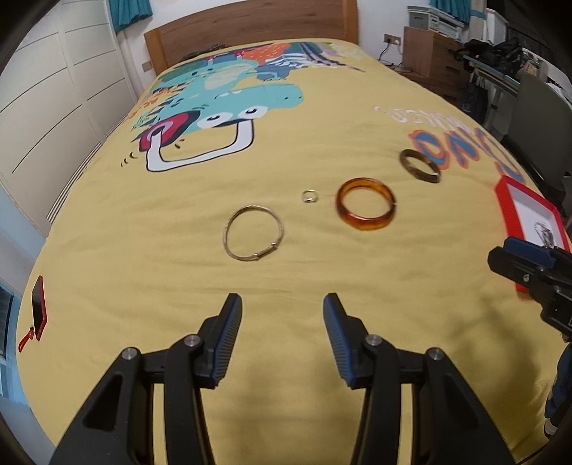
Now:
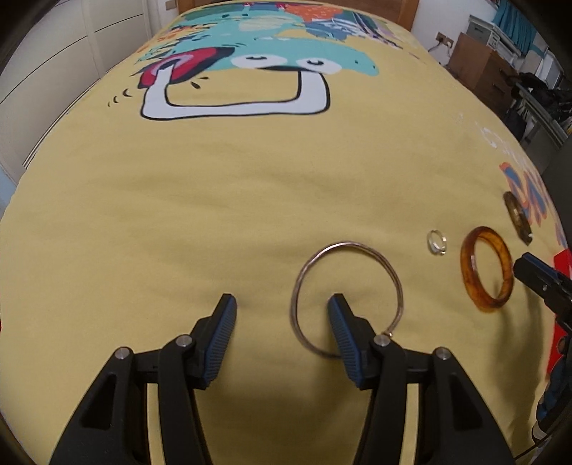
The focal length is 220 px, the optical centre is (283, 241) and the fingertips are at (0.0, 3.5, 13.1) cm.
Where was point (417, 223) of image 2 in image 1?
[294, 189]
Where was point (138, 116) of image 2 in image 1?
[145, 171]
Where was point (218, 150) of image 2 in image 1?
[192, 181]
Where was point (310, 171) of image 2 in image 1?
[234, 180]
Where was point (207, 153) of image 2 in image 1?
[186, 184]
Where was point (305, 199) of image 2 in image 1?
[229, 193]
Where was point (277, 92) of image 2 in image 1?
[223, 141]
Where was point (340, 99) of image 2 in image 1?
[261, 134]
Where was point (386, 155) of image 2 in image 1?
[280, 159]
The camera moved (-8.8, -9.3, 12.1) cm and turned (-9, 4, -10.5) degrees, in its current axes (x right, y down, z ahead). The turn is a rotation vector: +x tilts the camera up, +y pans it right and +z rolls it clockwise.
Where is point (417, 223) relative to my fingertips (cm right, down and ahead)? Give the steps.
In image 1: (294, 189)
Lens distortion: too large to triangulate
Estimated depth: about 14.0 cm
Right of the camera: about 9.9 cm
Down from the camera: about -1.3 cm
Offset = (right, down, depth) - fingertips = (9.9, -1.3, 14.0) - (0.0, 3.5, 13.1) = (9.9, -4.8, 0.9) cm
Between the fingers? no
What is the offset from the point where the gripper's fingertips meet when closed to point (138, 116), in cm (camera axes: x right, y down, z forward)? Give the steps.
In image 1: (145, 171)
Lens distortion: too large to triangulate
Estimated depth: about 19.4 cm
Right of the camera: about -17.9 cm
Down from the camera: about -15.4 cm
Offset = (right, down, depth) - fingertips = (-17.9, -15.4, 19.4) - (0.0, 3.5, 13.1) = (-17.9, -18.9, 6.3) cm
Between the fingers? no
